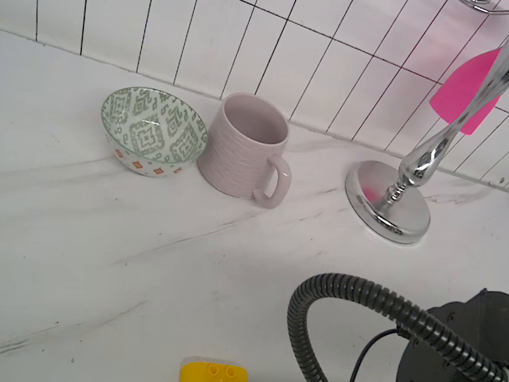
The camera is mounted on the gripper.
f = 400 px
The segment joining the patterned bowl near (154, 132) and the lilac mug near (238, 159) has a length of 106 mm.
The camera is separated from the patterned bowl by 480 mm.
The real width of the lilac mug is roughly 91 mm.
